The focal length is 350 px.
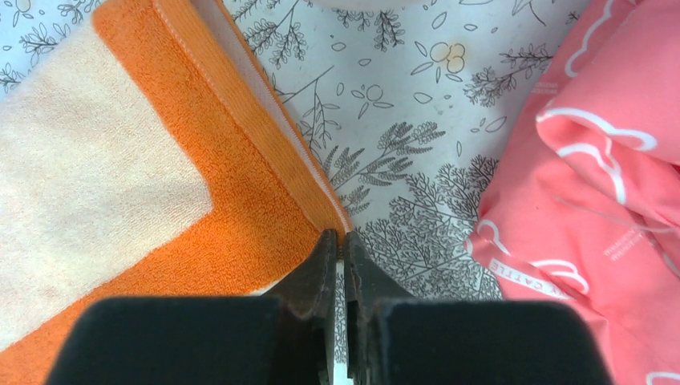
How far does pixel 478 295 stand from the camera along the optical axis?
0.193m

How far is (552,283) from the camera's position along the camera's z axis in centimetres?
13.3

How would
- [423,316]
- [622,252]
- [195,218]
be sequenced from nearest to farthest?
[423,316] → [622,252] → [195,218]

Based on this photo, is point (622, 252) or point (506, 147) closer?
point (622, 252)

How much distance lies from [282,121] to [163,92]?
0.063 meters

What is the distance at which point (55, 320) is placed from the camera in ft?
0.710

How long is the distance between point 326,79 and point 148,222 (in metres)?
0.127

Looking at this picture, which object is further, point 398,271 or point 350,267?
point 398,271

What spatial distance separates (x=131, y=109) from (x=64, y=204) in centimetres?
7.5

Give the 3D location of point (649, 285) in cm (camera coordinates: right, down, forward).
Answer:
(12.0, 3.5, 13.5)

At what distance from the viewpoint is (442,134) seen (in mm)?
176

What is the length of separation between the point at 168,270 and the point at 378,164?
13.0 cm

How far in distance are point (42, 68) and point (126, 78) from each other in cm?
5.6

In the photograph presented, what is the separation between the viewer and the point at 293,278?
9.2 cm

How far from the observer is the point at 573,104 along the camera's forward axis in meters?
0.089

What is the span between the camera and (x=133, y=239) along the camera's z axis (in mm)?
198

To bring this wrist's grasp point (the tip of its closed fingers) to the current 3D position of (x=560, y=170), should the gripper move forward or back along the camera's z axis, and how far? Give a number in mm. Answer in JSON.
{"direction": "back", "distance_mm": 20}

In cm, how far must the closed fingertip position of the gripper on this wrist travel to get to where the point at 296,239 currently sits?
3.5

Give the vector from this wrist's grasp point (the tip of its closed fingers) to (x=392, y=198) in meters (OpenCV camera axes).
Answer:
(0.027, -0.016, 0.038)

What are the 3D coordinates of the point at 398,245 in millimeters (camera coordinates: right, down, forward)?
(30, 27, 193)

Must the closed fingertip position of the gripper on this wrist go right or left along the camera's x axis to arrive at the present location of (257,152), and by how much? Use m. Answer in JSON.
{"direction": "left", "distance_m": 0.041}

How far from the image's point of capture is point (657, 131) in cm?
8.3

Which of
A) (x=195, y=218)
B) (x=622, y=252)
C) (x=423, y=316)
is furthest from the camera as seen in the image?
(x=195, y=218)

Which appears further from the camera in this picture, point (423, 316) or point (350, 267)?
point (350, 267)

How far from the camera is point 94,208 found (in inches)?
7.86

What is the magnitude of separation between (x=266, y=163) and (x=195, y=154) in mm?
41

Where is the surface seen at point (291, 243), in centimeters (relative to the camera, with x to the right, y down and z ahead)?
(-2.6, 2.4, 17.6)
